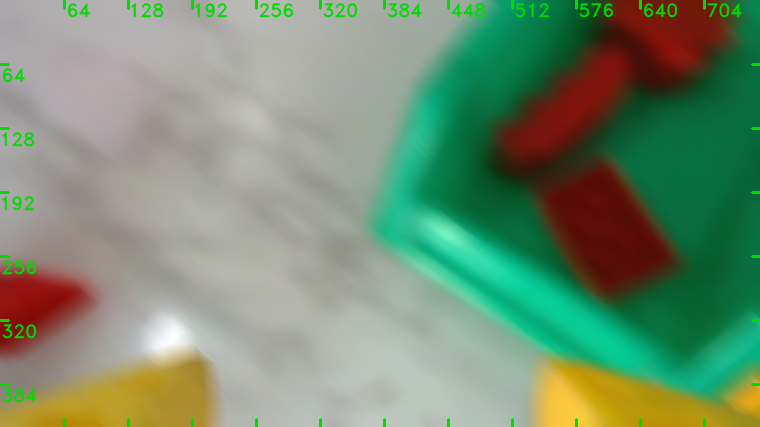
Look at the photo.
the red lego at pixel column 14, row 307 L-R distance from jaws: left by 14.8 centimetres
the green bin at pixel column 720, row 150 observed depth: 21.9 centimetres
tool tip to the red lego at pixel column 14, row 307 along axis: 10.1 centimetres
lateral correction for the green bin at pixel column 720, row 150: right
